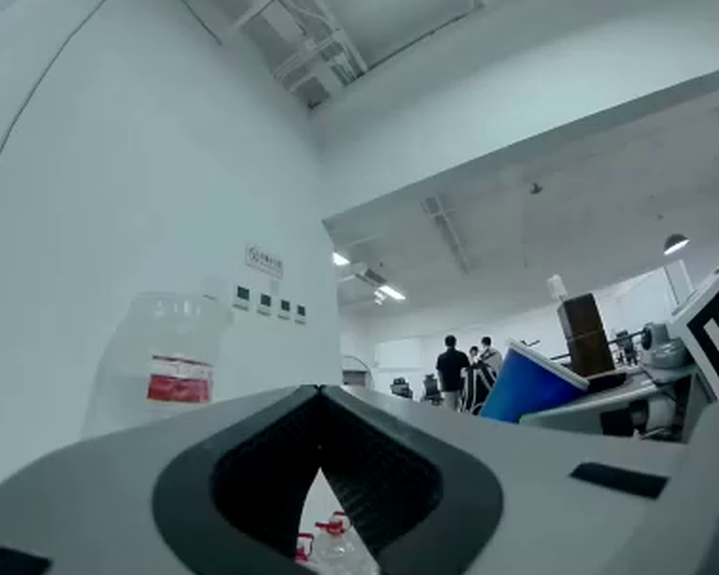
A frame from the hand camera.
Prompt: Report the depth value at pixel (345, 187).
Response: Estimated at 197.1 cm.

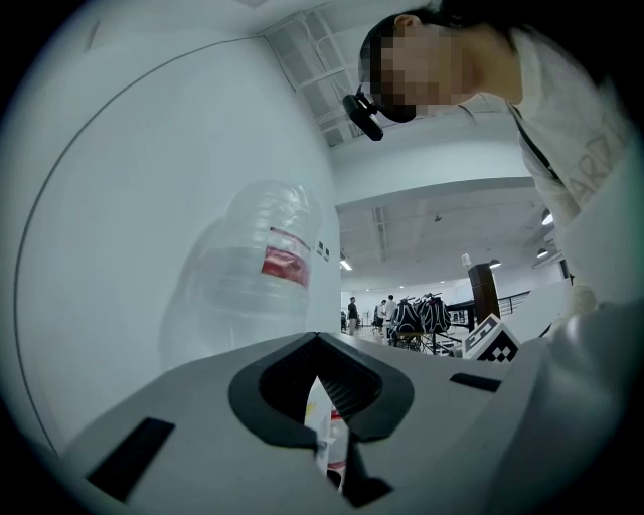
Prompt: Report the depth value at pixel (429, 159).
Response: Estimated at 142.7 cm.

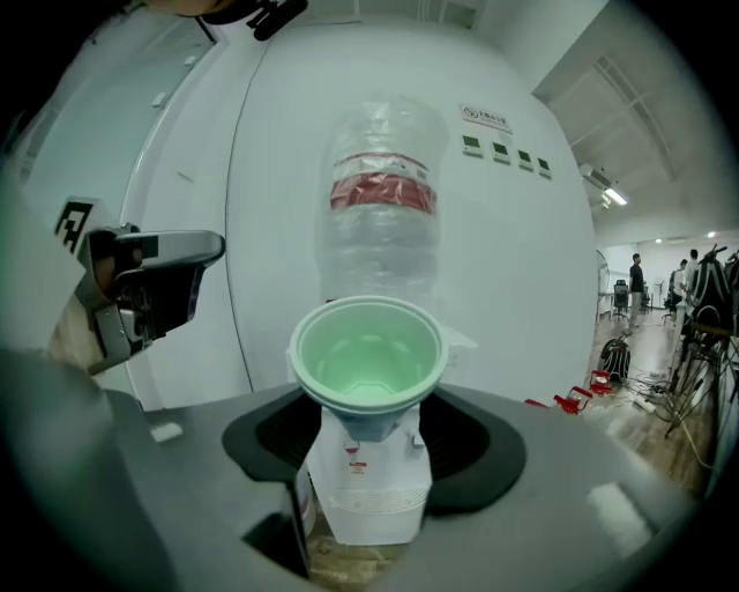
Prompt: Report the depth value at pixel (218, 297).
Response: Estimated at 52.8 cm.

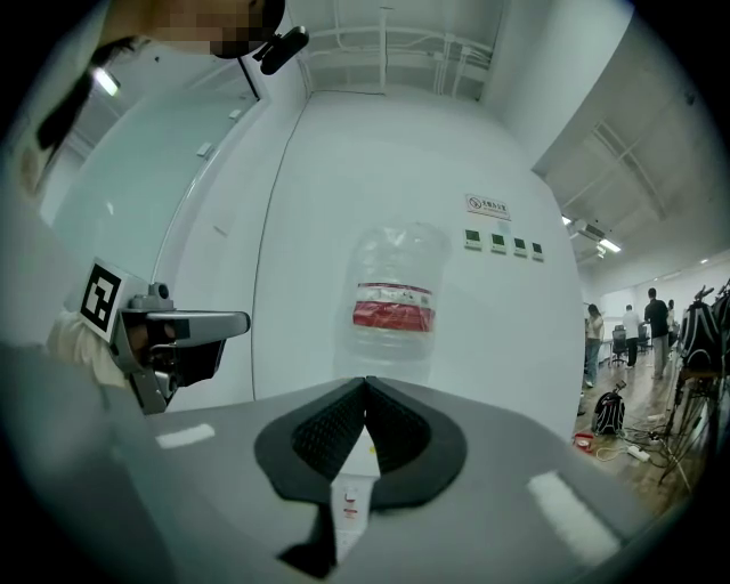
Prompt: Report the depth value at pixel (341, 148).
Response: Estimated at 84.5 cm.

